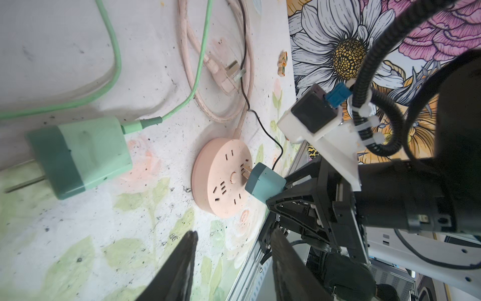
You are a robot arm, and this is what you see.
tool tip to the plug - 0.14 m
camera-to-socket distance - 0.21 m
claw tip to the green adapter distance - 0.11 m
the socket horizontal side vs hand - left
